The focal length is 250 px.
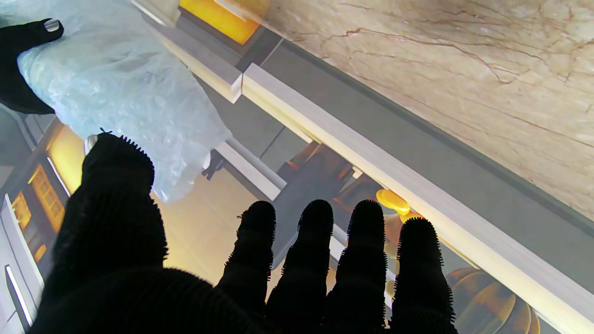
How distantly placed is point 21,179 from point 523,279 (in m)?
1.227

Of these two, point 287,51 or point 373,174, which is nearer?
point 373,174

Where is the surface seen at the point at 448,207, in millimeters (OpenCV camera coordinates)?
(255, 52, 407)

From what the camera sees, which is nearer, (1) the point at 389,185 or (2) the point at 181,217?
(1) the point at 389,185

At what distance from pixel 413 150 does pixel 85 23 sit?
499 millimetres

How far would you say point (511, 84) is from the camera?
0.734 ft

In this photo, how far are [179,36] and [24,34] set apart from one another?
0.423m

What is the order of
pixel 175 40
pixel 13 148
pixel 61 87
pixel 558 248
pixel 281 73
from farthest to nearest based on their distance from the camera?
pixel 13 148 → pixel 175 40 → pixel 281 73 → pixel 558 248 → pixel 61 87

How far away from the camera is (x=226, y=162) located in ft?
1.768

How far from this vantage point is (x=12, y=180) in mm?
765

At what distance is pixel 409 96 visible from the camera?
39.1 cm

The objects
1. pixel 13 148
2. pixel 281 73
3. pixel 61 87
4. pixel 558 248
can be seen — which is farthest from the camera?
pixel 13 148

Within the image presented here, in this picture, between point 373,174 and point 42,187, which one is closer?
point 373,174

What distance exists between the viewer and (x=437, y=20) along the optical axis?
0.709 ft

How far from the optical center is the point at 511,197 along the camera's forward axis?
1.273 ft

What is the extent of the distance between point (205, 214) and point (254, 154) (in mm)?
161

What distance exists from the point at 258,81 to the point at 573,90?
0.486 meters

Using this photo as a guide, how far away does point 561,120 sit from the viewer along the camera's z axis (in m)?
0.219

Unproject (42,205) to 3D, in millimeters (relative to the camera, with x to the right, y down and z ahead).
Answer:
(-694, 85, 699)

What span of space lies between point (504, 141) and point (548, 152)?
48 mm

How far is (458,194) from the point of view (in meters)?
0.408

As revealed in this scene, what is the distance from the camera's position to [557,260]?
1.172 ft

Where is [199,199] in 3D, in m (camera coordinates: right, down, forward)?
(-0.193, 0.051, 0.540)
